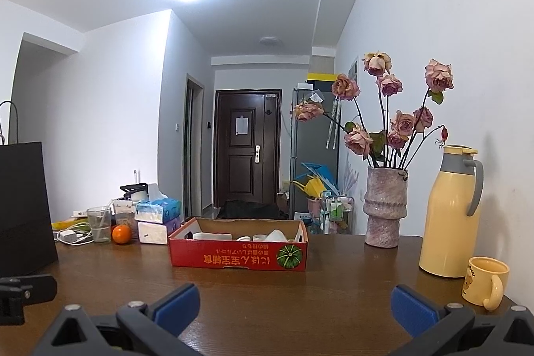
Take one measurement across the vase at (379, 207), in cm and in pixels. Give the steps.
Physical size ≈ 13.0 cm
Opposite edges: (363, 206), (406, 209)
Apparent size = √((406 - 363)² + (209 - 206)²) = 43 px
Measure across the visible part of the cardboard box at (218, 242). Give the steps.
Physical size ≈ 32.6 cm
Opposite edges: (168, 241), (307, 246)
Apparent size = √((307 - 168)² + (246 - 241)²) = 139 px
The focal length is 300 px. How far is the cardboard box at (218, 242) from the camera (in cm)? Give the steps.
Depth = focal length · physical size / apparent size = 300 · 32.6 / 139 = 70.4 cm
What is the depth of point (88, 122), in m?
2.703
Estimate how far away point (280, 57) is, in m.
4.464
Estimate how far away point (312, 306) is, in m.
0.518
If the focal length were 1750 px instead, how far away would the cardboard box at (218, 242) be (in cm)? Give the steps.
Depth = focal length · physical size / apparent size = 1750 · 32.6 / 139 = 410.4 cm
